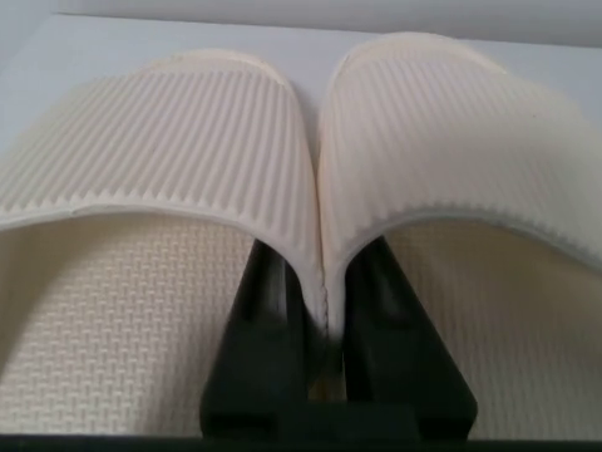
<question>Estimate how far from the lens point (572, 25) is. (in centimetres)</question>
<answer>Roughly 22.5 cm from the viewpoint.</answer>
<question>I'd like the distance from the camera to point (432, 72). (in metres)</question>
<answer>It's about 0.156 m away.</answer>
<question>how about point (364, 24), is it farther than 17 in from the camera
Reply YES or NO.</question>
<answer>NO</answer>
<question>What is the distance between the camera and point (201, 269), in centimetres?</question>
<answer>I'd say 13.1 cm.</answer>
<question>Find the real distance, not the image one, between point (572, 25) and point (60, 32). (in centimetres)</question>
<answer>Close to 29.0 cm.</answer>
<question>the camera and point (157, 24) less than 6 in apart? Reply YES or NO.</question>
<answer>NO</answer>
